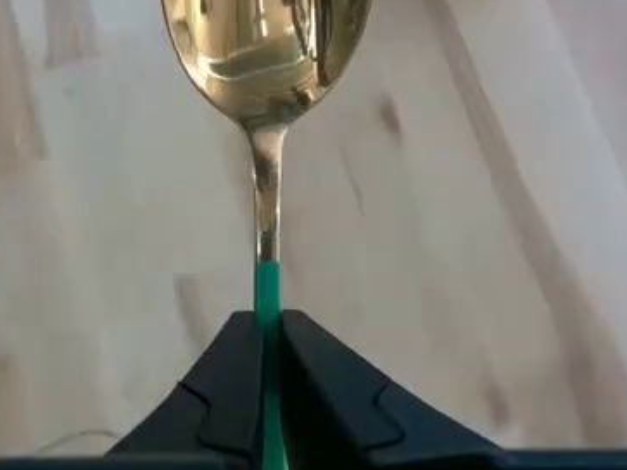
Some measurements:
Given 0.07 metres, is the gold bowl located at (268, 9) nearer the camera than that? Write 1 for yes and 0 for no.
0
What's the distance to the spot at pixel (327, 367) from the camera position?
0.083 metres
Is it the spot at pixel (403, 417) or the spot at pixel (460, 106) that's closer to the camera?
the spot at pixel (403, 417)
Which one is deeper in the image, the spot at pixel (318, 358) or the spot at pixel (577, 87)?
the spot at pixel (577, 87)
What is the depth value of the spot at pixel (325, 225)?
0.279 metres
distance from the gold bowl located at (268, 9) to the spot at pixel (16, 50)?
0.244 metres
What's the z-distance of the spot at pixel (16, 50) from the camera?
0.286 metres
